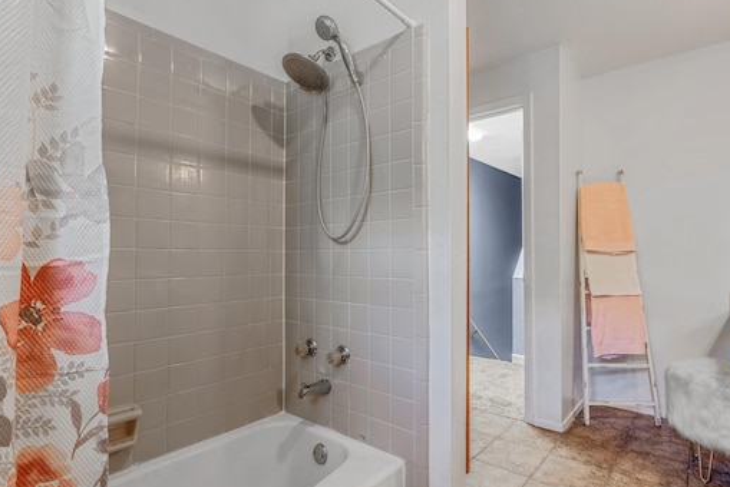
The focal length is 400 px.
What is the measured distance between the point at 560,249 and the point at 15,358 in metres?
2.47

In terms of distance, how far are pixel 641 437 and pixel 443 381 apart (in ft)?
5.60

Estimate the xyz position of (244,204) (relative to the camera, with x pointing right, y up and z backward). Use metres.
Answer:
(-0.52, 0.17, -1.82)

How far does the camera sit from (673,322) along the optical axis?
2396mm

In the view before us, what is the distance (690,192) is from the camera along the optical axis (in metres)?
2.35

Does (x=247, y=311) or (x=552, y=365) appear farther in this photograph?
(x=552, y=365)

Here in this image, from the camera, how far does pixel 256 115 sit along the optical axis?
1888mm

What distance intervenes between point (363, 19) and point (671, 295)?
2425 mm

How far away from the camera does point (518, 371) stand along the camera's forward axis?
3.61 metres

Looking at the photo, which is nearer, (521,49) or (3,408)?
(3,408)

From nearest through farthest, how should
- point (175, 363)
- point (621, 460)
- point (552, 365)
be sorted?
point (175, 363) < point (621, 460) < point (552, 365)

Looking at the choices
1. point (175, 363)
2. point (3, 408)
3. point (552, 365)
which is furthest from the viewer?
point (552, 365)

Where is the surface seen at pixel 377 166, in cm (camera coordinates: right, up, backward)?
(6, 29, -157)

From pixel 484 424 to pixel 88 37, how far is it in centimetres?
262

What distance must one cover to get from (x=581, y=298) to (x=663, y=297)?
20.5 inches

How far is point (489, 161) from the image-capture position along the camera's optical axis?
4654 millimetres

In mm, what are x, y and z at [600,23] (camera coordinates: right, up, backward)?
(1287, 1196, -2160)

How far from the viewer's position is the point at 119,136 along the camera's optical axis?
150cm

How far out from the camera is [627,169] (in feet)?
8.48

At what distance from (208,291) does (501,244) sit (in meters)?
3.81

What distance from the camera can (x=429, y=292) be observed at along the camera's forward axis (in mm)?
1417

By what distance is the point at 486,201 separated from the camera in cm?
469

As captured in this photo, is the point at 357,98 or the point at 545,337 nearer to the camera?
the point at 357,98
